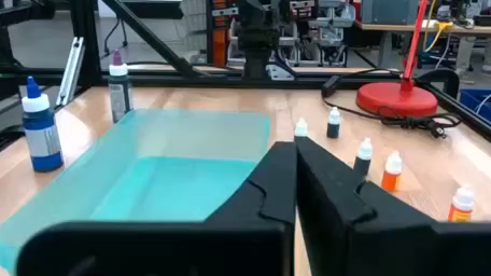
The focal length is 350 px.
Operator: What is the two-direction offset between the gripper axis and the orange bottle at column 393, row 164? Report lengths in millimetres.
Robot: You'd move 144 mm to the right and 166 mm down.
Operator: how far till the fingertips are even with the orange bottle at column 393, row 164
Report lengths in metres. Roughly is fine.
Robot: That'd be 0.25 m.
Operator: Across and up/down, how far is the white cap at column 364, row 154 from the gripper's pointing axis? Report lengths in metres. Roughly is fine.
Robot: To center the white cap at column 364, row 154 on the tool axis, the gripper moves 0.12 m to the right and 0.17 m down.
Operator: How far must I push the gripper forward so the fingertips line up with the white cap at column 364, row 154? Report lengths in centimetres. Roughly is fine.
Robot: 28 cm or so.
